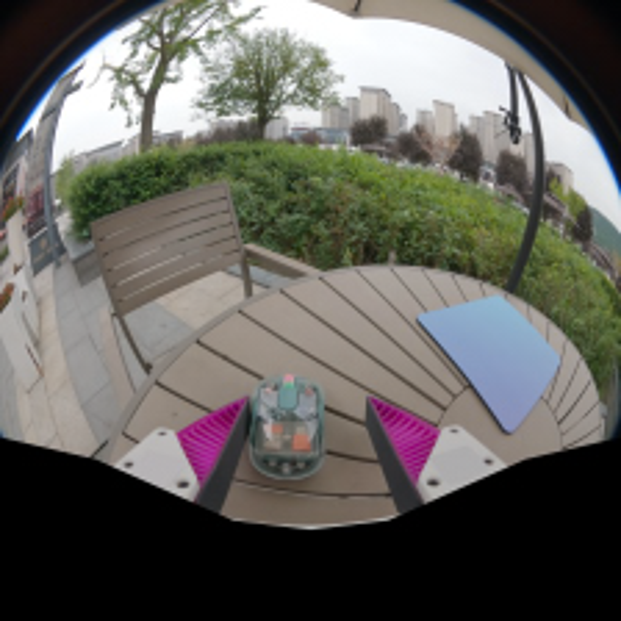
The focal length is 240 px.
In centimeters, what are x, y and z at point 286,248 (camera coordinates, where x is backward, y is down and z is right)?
(-201.4, -52.3, -20.4)

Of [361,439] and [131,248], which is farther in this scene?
[131,248]

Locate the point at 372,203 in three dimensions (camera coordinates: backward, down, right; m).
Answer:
(-1.587, -0.759, 0.444)

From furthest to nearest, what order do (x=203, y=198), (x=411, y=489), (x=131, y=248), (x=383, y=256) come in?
1. (x=383, y=256)
2. (x=203, y=198)
3. (x=131, y=248)
4. (x=411, y=489)

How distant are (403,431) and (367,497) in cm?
8.5

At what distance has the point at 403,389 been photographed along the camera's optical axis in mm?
224

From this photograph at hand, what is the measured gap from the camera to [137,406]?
0.585 feet

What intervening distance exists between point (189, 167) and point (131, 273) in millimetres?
2900

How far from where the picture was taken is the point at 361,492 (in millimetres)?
142

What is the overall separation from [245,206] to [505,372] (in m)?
2.166

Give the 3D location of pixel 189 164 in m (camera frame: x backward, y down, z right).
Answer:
(-2.504, -1.931, -1.615)

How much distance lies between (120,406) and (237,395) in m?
0.254

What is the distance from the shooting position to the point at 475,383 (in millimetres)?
219

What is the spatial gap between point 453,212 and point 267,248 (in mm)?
1526

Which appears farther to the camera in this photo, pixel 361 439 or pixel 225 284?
pixel 225 284

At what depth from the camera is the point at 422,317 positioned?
0.312 meters

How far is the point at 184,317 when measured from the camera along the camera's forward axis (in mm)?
1456

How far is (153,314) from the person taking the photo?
145.3 centimetres

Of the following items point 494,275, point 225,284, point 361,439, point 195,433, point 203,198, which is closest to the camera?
point 195,433

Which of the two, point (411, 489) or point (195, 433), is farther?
point (195, 433)

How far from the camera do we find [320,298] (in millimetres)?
347

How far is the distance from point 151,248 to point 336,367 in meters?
0.626

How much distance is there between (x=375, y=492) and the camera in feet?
0.463
